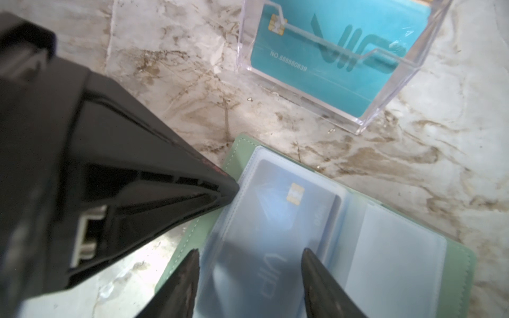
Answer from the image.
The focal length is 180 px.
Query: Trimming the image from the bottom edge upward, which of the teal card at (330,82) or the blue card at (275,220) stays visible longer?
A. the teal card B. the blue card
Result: A. the teal card
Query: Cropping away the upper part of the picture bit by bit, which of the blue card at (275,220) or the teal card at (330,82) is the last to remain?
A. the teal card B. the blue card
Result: B. the blue card
